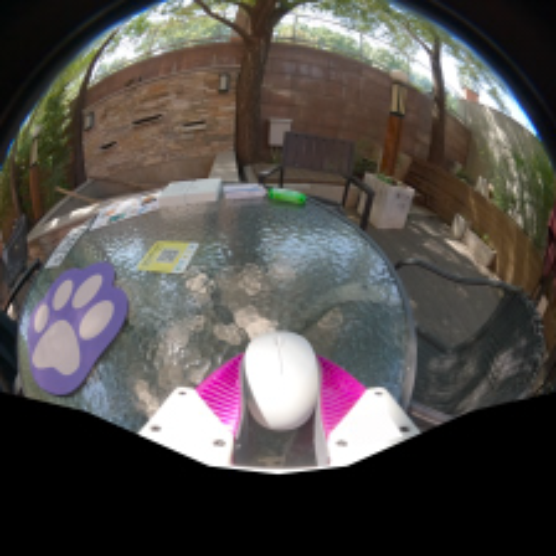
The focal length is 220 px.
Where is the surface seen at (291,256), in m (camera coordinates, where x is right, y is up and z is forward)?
(0.021, 0.032, 0.345)

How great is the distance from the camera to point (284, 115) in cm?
257.6

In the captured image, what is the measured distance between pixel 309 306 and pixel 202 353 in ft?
0.46

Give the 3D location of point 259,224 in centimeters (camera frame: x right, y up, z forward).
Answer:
(-3.7, 10.3, 41.6)

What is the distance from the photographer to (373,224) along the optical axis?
214.3cm

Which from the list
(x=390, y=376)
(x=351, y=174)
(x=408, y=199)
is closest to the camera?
(x=390, y=376)

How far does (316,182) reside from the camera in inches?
88.79

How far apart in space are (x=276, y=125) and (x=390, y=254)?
2379mm

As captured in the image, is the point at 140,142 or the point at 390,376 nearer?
the point at 390,376

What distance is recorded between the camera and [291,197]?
50.1 centimetres

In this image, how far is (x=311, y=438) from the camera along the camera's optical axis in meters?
0.15

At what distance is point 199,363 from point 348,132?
389.3cm

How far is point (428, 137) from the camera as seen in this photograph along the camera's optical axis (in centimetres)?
297.7

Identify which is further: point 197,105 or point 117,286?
point 197,105

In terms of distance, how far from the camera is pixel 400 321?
0.26 meters

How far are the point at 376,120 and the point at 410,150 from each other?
106.1 centimetres

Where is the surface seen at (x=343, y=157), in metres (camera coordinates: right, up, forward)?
(0.431, 0.788, 1.229)

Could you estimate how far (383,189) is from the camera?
6.102ft

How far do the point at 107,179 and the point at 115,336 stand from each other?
142.39 inches

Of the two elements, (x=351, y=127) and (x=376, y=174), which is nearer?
(x=376, y=174)

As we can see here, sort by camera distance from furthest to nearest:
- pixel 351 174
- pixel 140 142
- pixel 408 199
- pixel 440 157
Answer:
pixel 440 157 > pixel 140 142 > pixel 408 199 > pixel 351 174

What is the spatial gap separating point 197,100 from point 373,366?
130.58 inches

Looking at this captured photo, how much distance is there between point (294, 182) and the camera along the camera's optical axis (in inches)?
87.64
